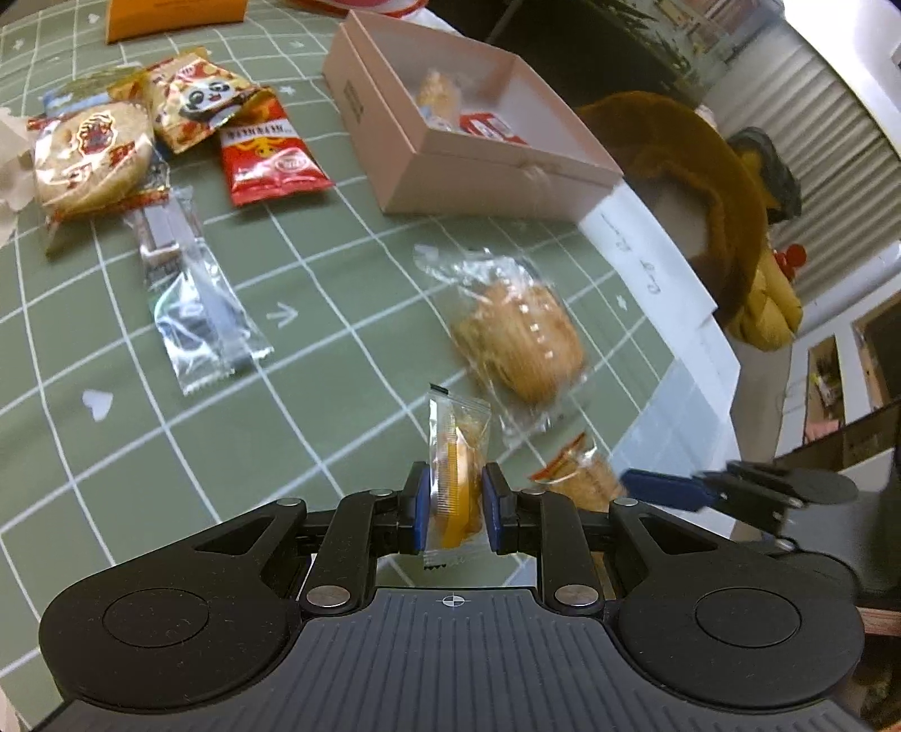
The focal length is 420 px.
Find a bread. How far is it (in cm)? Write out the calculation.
Location: (521, 339)
Opposite edges: (483, 291), (559, 392)
Span in pixels = √((559 - 483)² + (392 - 291)²) = 126 px
Physical span ≈ 6.7 cm
Distance from the camera = focal length · physical span / span in pixels = 420 · 6.7 / 126 = 22.3 cm
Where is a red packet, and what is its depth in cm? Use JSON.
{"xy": [267, 161], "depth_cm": 21.5}
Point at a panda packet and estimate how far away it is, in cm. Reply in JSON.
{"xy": [189, 95], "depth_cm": 18.2}
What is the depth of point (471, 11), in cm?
169.3
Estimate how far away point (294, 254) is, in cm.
21.1
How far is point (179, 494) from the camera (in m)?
0.14
